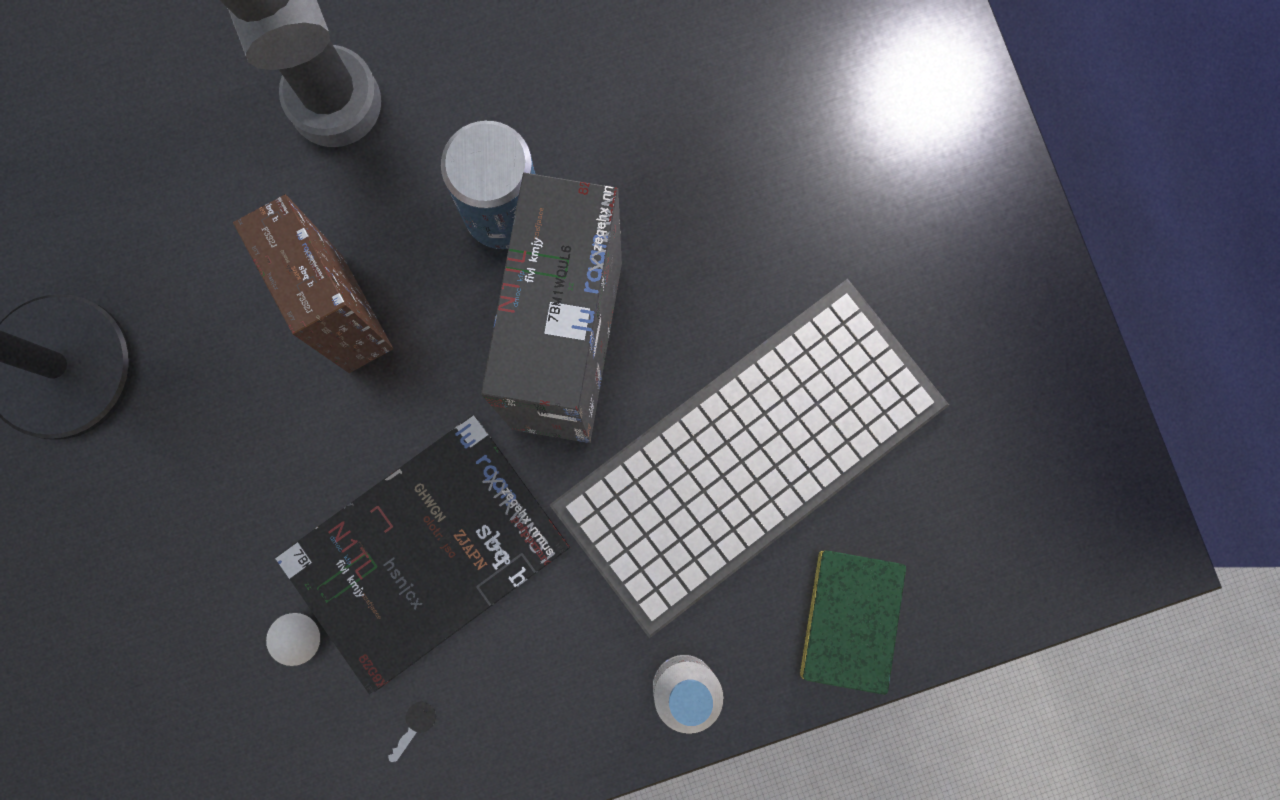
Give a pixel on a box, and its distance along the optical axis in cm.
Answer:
[555,308], 78.5 cm

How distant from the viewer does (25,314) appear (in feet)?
3.192

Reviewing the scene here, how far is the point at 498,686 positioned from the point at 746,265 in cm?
39.1

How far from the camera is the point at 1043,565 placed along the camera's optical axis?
96.1 centimetres

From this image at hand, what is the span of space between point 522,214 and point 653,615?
33.4 centimetres

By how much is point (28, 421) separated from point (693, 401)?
527 millimetres

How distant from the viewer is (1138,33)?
97.5cm

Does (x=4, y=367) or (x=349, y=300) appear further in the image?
(x=4, y=367)

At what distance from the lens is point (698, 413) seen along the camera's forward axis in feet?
3.150

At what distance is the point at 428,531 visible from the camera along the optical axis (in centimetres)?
94.2

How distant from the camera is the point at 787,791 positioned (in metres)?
1.784

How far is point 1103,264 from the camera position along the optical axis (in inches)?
45.90

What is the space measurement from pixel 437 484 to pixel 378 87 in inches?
13.24

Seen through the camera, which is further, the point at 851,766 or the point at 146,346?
the point at 851,766

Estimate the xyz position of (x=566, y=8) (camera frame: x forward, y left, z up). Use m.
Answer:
(1.025, 0.062, 0.331)

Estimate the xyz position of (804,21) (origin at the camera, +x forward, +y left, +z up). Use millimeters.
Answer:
(1024, -139, 320)

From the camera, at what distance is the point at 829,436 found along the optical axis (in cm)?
95.8
